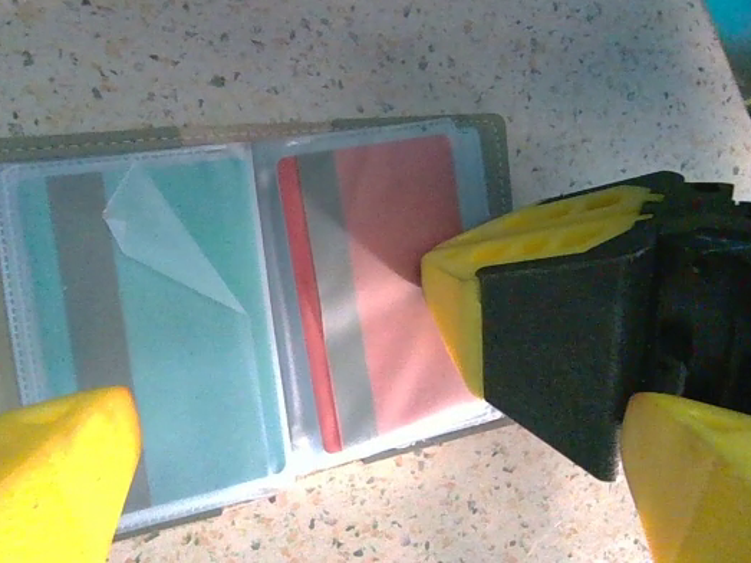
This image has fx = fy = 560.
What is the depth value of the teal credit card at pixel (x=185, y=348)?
around 14.4 centimetres
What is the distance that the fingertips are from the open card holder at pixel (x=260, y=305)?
around 6.5 centimetres
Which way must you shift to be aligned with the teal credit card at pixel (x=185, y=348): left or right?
left
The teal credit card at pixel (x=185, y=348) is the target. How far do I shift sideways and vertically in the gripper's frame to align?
left 5.0 centimetres, then down 2.2 centimetres
